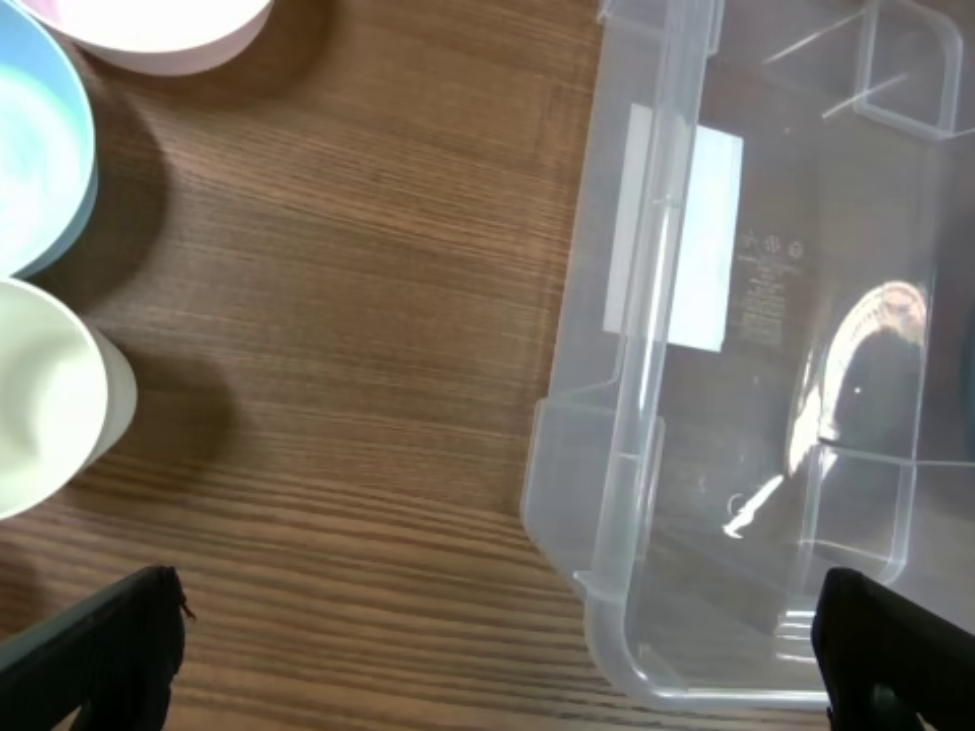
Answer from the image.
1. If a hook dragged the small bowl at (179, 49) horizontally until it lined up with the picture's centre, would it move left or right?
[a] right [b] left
[a]
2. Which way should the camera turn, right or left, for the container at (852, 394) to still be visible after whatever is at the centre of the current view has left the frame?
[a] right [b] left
[a]
